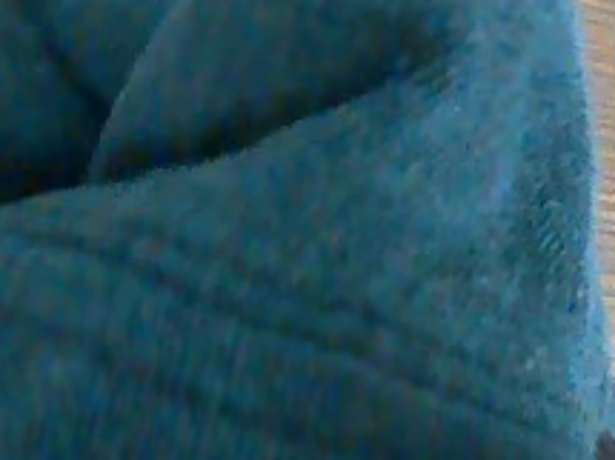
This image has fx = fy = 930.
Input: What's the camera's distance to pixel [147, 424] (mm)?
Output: Roughly 78 mm from the viewpoint.
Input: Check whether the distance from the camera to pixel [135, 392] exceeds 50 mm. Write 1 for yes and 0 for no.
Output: 1
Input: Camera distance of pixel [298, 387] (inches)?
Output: Depth: 2.9 in.
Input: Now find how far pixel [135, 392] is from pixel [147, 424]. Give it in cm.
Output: About 0.3 cm.
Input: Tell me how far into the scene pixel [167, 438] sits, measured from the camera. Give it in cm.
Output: Estimated at 7.7 cm.
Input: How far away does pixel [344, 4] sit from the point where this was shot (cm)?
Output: Close to 9.2 cm.
